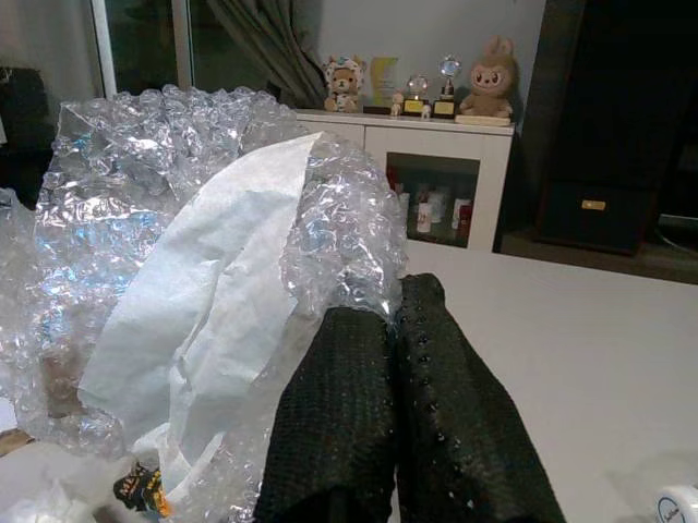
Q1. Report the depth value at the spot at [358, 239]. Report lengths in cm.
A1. ~9.8 centimetres

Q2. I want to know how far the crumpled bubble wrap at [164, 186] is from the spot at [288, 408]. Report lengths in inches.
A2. ~3.3 inches

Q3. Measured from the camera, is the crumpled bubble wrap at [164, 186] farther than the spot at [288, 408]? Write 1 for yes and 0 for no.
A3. 1

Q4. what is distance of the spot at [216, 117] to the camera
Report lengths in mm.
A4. ~131 millimetres

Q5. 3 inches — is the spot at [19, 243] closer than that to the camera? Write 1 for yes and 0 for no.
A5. 0

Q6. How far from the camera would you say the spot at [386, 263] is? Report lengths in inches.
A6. ~3.7 inches

